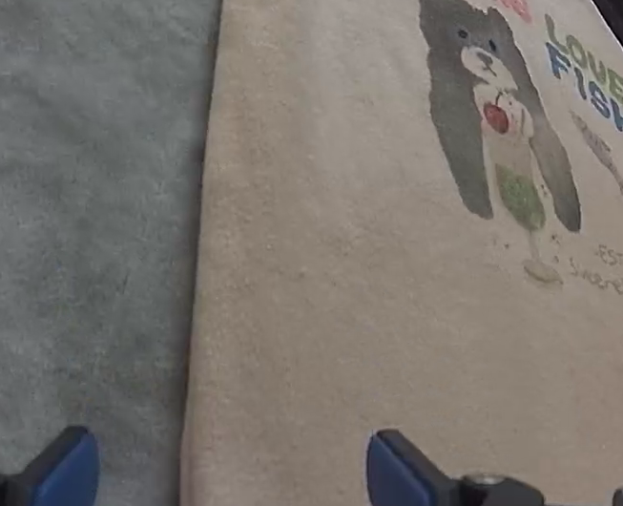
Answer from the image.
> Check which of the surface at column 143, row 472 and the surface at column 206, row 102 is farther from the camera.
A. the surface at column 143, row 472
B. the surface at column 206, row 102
B
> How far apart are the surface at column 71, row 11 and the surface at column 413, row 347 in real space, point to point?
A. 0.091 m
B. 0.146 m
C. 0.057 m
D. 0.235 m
B
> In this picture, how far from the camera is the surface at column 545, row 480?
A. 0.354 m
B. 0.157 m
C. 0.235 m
C
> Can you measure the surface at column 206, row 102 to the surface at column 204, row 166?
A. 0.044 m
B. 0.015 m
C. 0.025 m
C
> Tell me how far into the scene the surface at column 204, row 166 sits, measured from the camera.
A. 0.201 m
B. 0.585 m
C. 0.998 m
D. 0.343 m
A
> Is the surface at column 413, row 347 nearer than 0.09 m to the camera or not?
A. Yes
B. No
B
